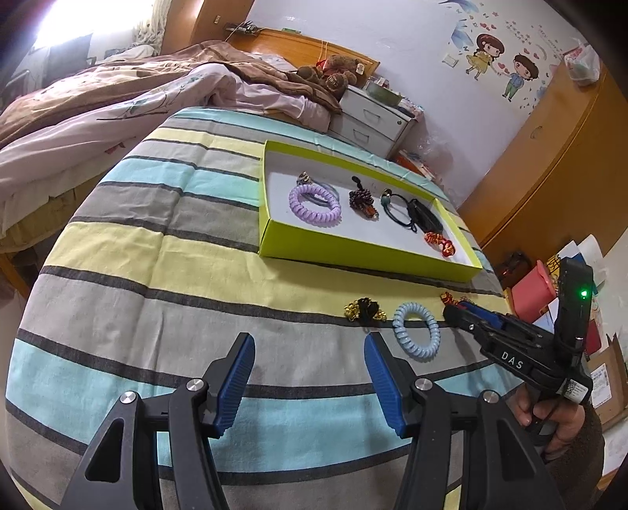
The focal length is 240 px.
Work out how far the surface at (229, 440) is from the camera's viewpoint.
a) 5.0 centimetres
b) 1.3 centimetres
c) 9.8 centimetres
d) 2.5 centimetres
c

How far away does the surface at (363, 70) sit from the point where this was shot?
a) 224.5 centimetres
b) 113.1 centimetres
b

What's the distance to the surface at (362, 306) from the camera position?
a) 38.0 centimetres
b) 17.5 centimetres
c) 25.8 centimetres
b

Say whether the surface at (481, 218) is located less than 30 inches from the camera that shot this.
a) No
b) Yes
a

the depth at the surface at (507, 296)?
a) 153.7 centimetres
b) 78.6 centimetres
b

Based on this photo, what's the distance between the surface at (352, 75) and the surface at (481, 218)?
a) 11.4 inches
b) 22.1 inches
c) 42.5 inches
c

